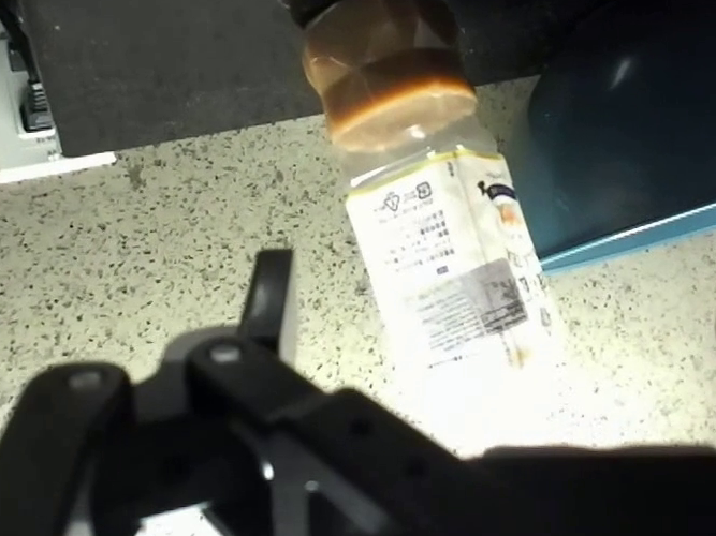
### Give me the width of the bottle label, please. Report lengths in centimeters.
Approx. 6.7 centimeters

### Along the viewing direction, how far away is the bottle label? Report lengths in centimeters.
Approx. 29.2 centimeters

